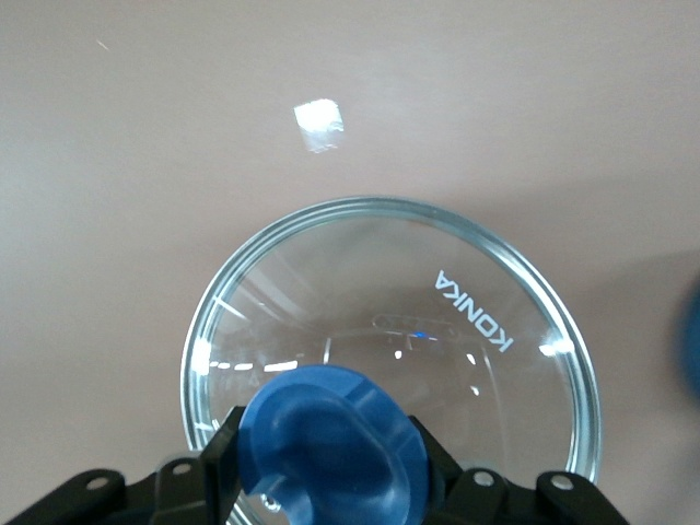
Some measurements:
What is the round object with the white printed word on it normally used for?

Covering a pot or pan

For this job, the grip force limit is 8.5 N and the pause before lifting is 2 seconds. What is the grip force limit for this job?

The grip force limit is 8.5 N.

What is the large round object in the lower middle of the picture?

It is a clear glass lid with a blue knob.

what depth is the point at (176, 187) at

0.31 m

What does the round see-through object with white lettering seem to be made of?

Clear glass

